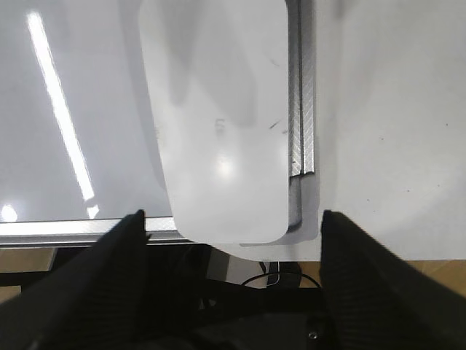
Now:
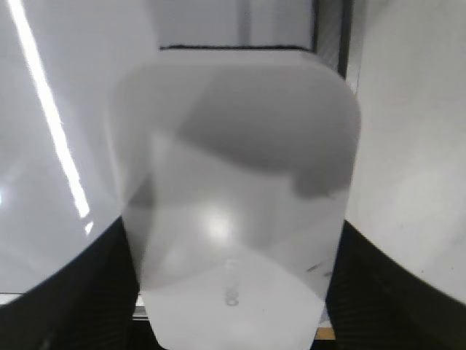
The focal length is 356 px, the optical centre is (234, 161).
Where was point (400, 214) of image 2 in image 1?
[371, 128]
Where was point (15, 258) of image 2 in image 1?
[20, 185]
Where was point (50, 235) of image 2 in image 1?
[51, 158]
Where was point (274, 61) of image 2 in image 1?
out of view
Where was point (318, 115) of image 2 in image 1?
out of view
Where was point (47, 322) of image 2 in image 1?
on the gripper
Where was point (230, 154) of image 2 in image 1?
out of view
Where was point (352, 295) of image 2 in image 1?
on the gripper
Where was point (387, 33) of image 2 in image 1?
out of view
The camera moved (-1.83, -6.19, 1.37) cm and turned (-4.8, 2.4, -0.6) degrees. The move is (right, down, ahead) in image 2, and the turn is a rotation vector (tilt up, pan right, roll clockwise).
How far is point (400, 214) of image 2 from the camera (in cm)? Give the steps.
Same point in image 1: (371, 128)
Lens distortion: small
Without the rotation = (371, 128) rotated by (4.8, -2.4, 0.6) degrees = (356, 100)
Shift in y = 100 - 214 = -114 px
Pixels from centre = 100 - 161 = -61 px
Depth = (focal length * move down - pixels from centre * move ahead) / shift = (356 * (-6.19) - (-61) * 1.37) / (-114) = (-2203.64 - (-83.57)) / (-114) = -2120.07 / (-114) = 18.6 cm
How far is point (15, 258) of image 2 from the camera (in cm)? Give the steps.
Same point in image 1: (20, 185)
Lens distortion: small
Without the rotation = (20, 185) rotated by (4.8, -2.4, 0.6) degrees = (0, 153)
Shift in y = 153 - 258 = -105 px
Pixels from centre = 153 - 161 = -8 px
Depth = (focal length * move down - pixels from centre * move ahead) / shift = (356 * (-6.19) - (-8) * 1.37) / (-105) = (-2203.64 - (-10.96)) / (-105) = -2192.68 / (-105) = 20.9 cm
